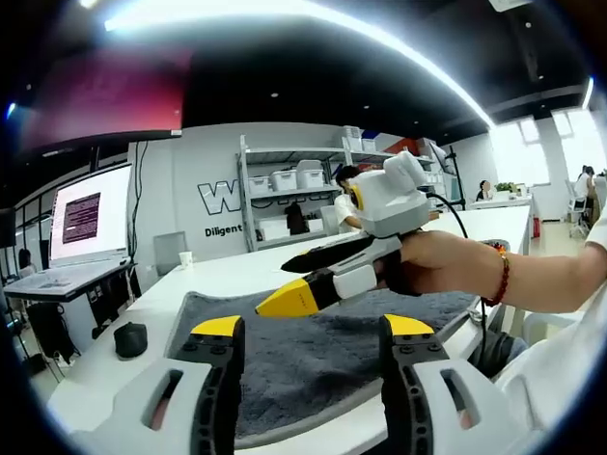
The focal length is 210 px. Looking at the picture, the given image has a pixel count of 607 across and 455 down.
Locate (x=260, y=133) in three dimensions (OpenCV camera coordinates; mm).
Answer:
(-688, -1476, 2933)

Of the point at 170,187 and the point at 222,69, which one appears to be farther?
the point at 170,187

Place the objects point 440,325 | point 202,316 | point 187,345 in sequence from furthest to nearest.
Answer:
point 202,316 > point 440,325 > point 187,345

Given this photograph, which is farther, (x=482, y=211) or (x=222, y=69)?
(x=222, y=69)

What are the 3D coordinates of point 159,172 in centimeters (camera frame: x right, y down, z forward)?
(-185.6, -71.4, 209.4)

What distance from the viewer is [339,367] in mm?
160

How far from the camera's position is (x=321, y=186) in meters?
2.57

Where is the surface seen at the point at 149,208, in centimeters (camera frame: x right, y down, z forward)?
(-193.1, -23.7, 201.9)

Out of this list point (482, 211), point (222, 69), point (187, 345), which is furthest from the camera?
point (222, 69)

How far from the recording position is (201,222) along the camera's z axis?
2.54m

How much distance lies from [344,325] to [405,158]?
0.21 m

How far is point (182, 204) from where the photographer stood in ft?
7.93

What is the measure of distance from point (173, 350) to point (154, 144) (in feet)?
9.53

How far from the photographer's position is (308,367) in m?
0.17

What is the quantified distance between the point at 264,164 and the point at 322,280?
9.662 ft

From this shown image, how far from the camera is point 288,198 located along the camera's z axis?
9.883ft

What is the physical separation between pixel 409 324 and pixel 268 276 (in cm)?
52.6

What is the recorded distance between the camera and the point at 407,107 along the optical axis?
9.928 feet

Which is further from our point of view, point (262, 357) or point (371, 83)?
point (371, 83)

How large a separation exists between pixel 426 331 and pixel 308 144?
11.466ft

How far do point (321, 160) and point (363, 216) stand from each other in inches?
126.95

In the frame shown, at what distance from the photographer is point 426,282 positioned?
179mm

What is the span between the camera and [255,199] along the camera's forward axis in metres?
2.48
